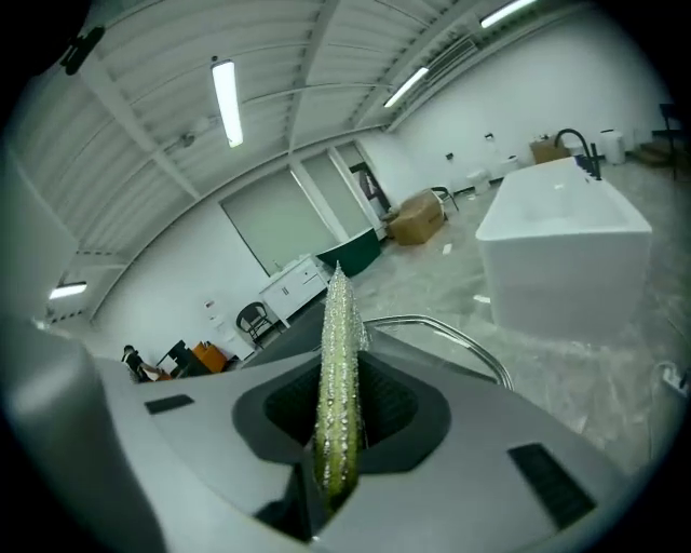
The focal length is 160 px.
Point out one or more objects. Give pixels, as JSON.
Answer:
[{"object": "sponge", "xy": [336, 368]}]

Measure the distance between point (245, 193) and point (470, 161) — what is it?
5.027 metres

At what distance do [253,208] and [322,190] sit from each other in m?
1.493

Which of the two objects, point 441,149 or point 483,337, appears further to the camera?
point 441,149

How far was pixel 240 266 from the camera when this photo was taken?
8.695 ft

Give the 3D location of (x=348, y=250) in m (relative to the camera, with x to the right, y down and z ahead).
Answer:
(0.056, -0.371, 2.728)

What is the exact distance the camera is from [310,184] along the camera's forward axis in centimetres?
310.3

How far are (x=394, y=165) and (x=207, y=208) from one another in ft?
14.857

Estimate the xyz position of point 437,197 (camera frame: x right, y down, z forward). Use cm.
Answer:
(158.1, -127.3, 239.0)

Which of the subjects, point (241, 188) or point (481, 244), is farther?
point (241, 188)

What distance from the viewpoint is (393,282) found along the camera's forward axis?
75.35 inches

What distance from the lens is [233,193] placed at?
2.602 m

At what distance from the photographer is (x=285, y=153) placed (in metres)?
2.844

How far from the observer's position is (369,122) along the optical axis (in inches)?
126.36

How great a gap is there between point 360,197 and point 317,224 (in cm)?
121.3

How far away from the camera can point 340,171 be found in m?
3.423

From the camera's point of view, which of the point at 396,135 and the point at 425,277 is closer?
the point at 425,277

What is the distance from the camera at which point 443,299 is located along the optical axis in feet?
3.904
